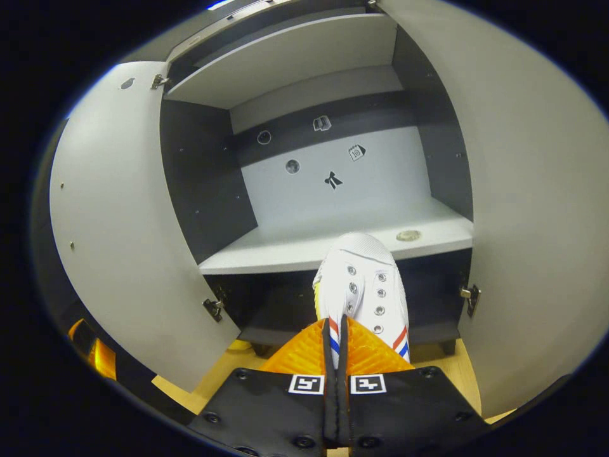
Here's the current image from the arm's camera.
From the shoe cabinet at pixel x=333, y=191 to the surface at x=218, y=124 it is 39.1 cm.
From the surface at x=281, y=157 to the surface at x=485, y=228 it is 47.8 cm.
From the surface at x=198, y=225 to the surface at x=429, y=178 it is 53.6 cm.
